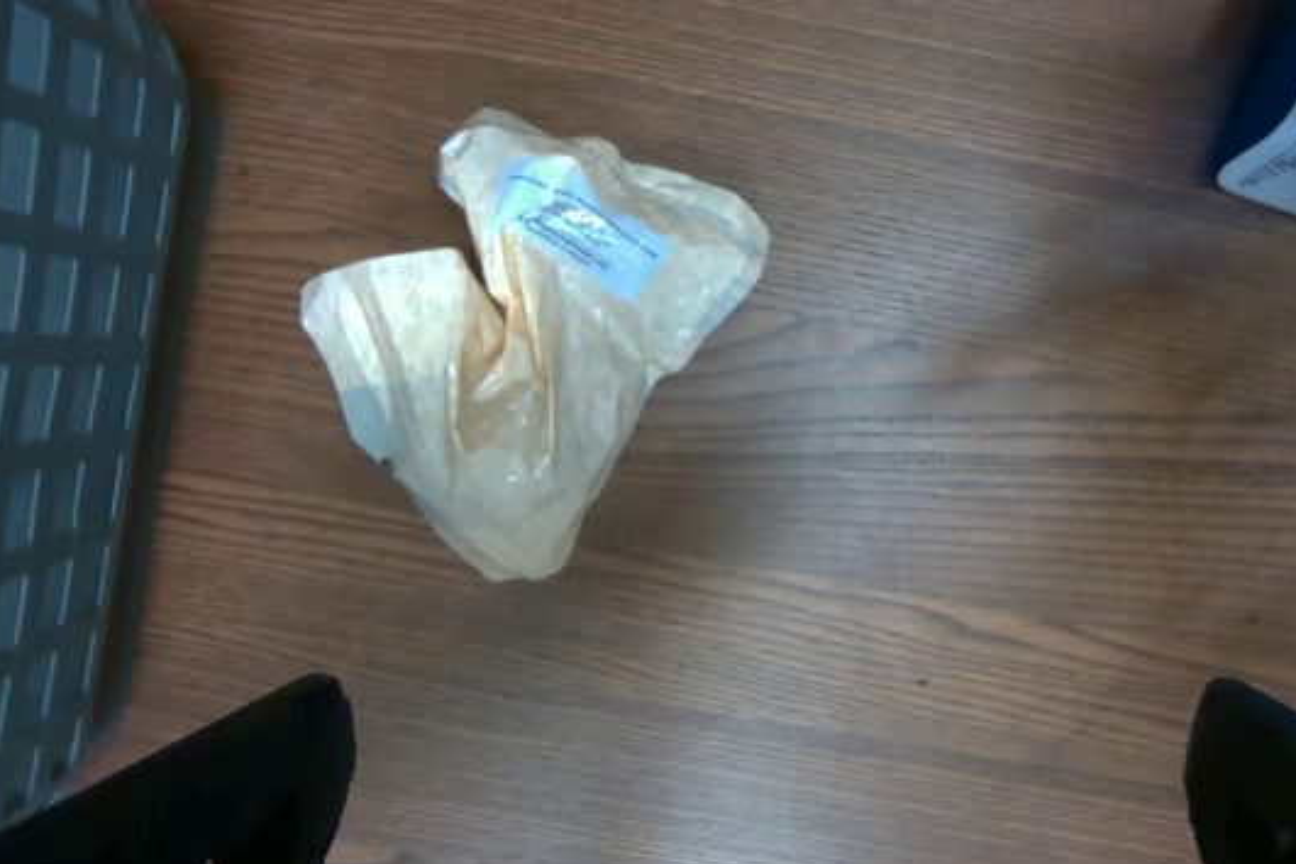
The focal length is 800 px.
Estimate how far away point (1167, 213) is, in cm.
37.7
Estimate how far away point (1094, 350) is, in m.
0.38
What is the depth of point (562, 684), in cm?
37.6
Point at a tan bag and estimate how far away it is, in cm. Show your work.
Location: (494, 379)
Edge pixels: (398, 478), (618, 155)
Apparent size = √((618 − 398)² + (478 − 155)²) = 391 px
Actual size ≈ 15.9 cm
Distance = focal length × actual size ÷ apparent size = 800 × 15.9 ÷ 391 = 32.5 cm
